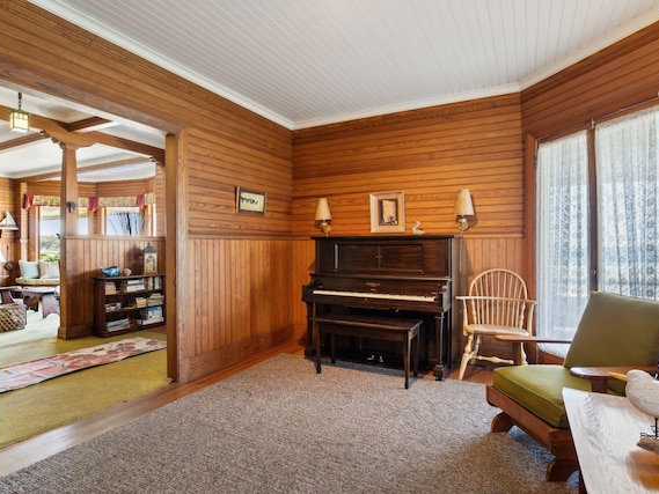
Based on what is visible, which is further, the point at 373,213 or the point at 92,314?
the point at 92,314

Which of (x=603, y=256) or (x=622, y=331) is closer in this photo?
(x=622, y=331)

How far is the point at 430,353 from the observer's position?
141 inches

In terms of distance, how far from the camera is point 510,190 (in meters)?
3.68

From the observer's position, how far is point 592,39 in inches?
111

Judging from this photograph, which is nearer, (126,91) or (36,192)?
(126,91)

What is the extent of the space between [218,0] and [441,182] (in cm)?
269

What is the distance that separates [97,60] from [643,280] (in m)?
4.28

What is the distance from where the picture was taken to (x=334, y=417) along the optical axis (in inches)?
103

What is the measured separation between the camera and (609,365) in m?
2.01

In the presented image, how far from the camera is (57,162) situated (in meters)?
7.88

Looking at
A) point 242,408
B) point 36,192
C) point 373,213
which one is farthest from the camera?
point 36,192

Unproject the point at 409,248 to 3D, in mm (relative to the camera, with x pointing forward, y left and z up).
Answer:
(3657, -817, -12)

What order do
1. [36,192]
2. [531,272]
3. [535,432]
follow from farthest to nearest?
[36,192] → [531,272] → [535,432]

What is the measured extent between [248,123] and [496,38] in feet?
8.60

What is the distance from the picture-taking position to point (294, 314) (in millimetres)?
4845

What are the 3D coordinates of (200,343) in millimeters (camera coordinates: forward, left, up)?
(3564, 1239, -931)

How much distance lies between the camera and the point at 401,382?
326 centimetres

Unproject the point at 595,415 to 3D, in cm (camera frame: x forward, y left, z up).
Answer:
(144, -109, -69)

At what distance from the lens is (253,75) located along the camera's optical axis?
3521 millimetres

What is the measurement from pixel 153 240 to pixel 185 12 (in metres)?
4.41

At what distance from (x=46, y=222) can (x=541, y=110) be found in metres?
10.9

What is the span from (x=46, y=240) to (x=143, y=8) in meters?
9.09
